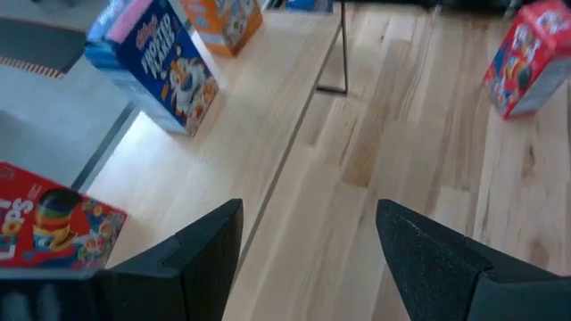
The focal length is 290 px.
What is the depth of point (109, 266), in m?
0.264
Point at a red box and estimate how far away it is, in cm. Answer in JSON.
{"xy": [60, 226], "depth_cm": 22.1}
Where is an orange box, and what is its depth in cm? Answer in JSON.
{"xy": [225, 19], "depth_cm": 31.8}
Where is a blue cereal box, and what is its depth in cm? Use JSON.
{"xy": [141, 50], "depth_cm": 22.9}
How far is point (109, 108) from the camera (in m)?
1.875
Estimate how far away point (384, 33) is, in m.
0.520
